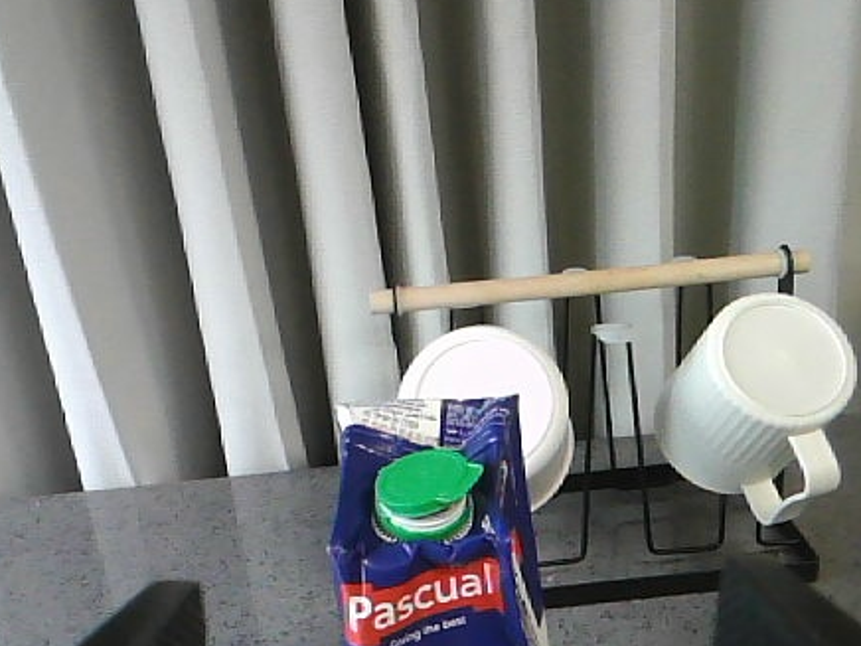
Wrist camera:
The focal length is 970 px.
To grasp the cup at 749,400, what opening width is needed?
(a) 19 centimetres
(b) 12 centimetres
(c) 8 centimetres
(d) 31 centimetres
(c)
